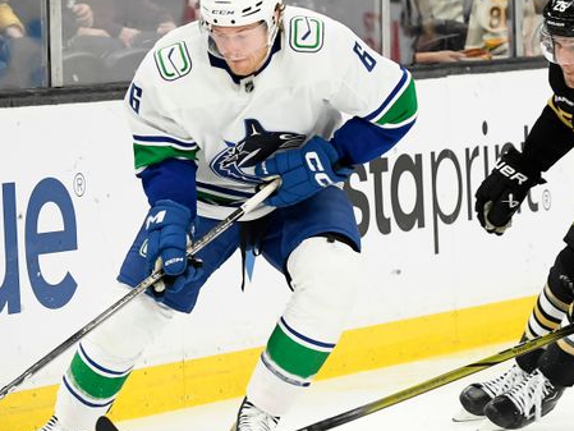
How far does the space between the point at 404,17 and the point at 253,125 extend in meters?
4.53

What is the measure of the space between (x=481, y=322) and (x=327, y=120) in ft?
13.9

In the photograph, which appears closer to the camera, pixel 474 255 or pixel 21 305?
pixel 21 305

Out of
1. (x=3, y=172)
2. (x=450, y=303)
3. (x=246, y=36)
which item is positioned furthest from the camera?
(x=450, y=303)

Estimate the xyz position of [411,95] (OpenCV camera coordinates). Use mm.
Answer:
(269, -261, 8352)

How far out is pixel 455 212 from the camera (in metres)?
12.3

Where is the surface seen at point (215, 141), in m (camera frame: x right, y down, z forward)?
(-0.15, -0.16, 8.28)

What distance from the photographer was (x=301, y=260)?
8.12m

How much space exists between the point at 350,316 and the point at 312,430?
144 inches

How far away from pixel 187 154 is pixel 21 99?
1475 millimetres

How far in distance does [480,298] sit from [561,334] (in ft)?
12.5

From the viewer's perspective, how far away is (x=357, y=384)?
1127 cm

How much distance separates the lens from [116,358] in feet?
27.4

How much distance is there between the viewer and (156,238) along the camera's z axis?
7944 mm

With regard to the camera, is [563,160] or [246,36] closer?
[246,36]

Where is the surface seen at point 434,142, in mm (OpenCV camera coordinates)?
(463, -230, 12132)

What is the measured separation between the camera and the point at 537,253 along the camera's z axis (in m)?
13.0

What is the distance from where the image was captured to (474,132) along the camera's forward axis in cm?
1247

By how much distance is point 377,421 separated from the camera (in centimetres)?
1001

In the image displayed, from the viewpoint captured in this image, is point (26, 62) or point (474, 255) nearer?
point (26, 62)

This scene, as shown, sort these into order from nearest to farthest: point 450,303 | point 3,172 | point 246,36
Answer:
point 246,36, point 3,172, point 450,303

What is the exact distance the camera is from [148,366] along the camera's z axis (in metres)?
10.3

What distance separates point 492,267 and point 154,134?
4.55 meters
